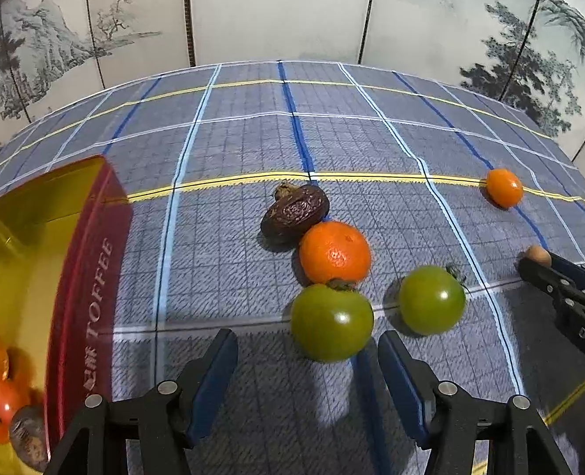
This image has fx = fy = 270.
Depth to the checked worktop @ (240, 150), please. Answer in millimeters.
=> 222
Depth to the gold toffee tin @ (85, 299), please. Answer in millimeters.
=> 103
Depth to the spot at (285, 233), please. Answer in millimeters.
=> 139
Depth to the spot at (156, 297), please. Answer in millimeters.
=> 139
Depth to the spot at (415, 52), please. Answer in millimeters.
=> 616
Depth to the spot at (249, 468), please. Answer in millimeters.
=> 87
